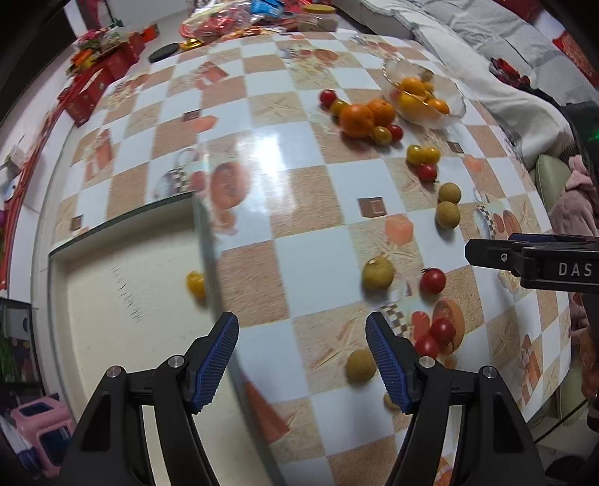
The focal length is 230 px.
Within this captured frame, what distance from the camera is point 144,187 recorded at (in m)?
0.201

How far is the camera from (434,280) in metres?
0.169

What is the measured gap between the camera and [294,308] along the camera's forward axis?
0.177 m

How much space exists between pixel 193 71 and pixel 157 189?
0.820 ft

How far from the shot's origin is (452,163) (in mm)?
226

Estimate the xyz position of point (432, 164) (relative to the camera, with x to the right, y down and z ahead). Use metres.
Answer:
(0.146, -0.102, 0.214)

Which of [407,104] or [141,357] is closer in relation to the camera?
[141,357]

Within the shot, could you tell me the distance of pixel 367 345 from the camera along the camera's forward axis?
171mm

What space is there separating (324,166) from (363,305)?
134 millimetres

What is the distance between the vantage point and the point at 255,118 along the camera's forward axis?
22.7 centimetres

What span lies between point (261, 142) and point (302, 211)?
9.2 centimetres

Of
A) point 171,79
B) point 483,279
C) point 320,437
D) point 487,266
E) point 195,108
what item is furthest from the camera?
point 171,79

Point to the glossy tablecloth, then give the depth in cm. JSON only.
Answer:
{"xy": [270, 157], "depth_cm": 21.2}

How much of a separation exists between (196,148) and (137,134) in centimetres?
11.7

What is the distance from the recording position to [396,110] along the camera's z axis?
230 mm

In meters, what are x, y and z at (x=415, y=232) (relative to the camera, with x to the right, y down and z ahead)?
(0.107, -0.022, 0.198)

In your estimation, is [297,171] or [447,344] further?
[297,171]

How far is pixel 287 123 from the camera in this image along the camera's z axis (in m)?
0.226
